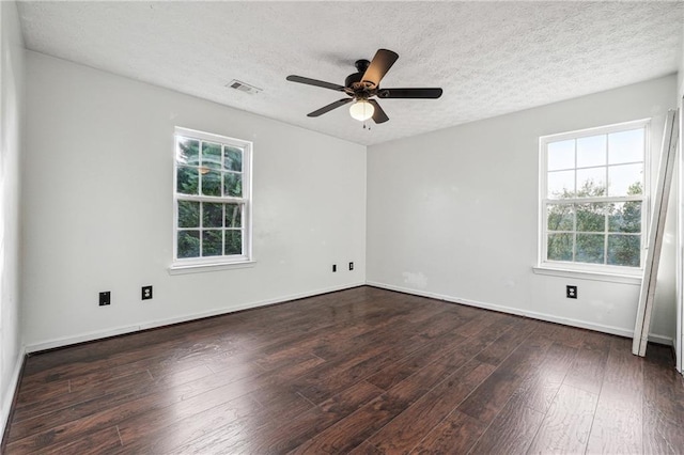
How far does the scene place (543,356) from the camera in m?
2.59

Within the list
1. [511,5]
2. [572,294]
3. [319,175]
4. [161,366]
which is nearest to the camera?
[511,5]

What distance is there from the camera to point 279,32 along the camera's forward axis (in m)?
2.23

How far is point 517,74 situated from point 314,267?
11.1 ft

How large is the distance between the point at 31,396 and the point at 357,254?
406 centimetres

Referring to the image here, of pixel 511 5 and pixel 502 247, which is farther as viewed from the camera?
pixel 502 247

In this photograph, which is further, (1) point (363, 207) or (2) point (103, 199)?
(1) point (363, 207)

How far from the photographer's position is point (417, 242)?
470cm

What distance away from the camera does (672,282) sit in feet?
9.09

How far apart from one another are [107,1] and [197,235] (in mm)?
2191

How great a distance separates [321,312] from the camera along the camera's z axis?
378 cm

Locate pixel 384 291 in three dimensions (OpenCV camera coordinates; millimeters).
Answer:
(676, 1018, 4980)

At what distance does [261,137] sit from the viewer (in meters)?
3.99

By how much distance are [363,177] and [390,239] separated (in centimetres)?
118

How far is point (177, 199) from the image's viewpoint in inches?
131

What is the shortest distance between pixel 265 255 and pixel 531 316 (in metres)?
3.30

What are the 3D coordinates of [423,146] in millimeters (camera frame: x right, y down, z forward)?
(1211, -1195, 4605)

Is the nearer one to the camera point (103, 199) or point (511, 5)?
point (511, 5)

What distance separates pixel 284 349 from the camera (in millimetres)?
2668

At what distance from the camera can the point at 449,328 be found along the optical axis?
128 inches

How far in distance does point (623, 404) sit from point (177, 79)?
14.0ft

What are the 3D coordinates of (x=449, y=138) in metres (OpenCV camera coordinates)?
(1.49, -1.24, 4.30)

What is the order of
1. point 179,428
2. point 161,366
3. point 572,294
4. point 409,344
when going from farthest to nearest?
point 572,294, point 409,344, point 161,366, point 179,428
